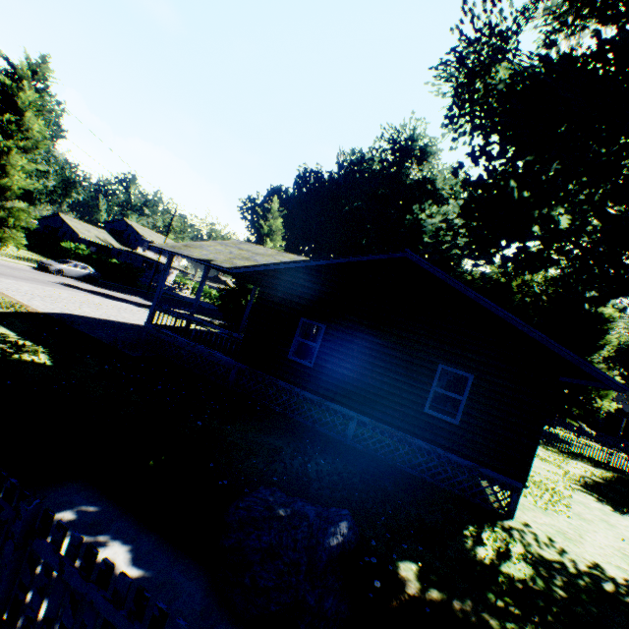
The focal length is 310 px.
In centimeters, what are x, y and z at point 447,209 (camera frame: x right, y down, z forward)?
(1690, -1328, 3991)

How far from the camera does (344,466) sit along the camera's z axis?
8656 mm

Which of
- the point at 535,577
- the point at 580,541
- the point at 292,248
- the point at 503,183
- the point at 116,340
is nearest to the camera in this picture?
the point at 535,577

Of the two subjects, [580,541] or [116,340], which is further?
[116,340]

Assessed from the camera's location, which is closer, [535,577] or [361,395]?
[535,577]

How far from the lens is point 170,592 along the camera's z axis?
4.78 m

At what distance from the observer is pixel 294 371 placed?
37.9 feet

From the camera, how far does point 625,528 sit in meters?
11.5

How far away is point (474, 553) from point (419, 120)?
57.0 meters

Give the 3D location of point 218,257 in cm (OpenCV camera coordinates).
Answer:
(-422, -253, 1386)

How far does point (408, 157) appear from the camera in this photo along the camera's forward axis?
2020 inches

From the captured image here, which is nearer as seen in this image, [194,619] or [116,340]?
[194,619]

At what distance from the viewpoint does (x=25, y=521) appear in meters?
2.71

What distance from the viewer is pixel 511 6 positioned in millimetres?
11820

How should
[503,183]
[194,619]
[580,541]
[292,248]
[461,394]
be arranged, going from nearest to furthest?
[194,619], [580,541], [503,183], [461,394], [292,248]

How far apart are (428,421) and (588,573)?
4.70 m

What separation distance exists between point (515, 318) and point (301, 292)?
273 inches

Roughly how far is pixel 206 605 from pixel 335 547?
2130 millimetres

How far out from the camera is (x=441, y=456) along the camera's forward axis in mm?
9750

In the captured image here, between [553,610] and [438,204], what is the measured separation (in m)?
59.1

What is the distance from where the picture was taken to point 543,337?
867cm

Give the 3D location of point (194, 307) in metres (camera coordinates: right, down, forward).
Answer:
(-6.30, -0.39, 16.45)

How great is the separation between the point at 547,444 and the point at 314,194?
1665 inches
